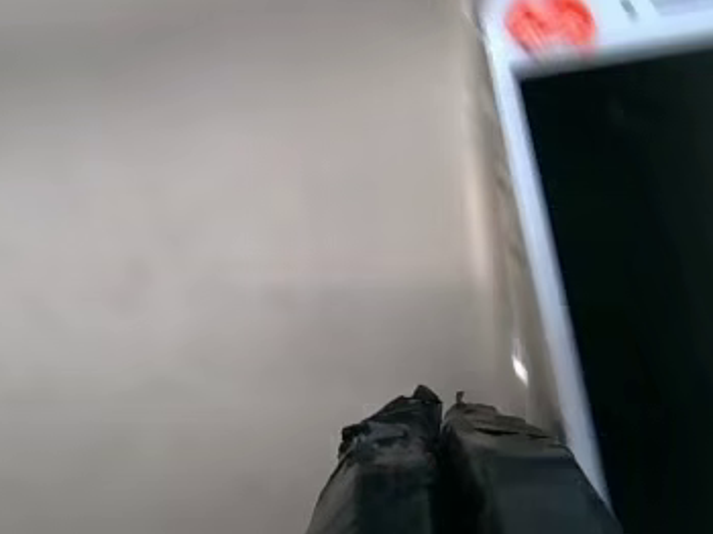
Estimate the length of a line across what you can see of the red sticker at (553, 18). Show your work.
Physical size ~ 1.3 cm
Endpoints: (506, 25), (590, 13)
Size in the image = sqrt((590 - 506)**2 + (25 - 13)**2) = 85 px
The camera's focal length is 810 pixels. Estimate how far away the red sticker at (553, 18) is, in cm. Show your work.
Depth = focal length * physical size / size in the image = 810 * 1.3 / 85 = 12.4 cm
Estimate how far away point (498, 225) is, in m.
0.11
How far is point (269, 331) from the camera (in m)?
0.11
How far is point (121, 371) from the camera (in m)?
0.11
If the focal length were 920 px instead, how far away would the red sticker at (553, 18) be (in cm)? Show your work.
Depth = focal length * physical size / size in the image = 920 * 1.3 / 85 = 14.1 cm
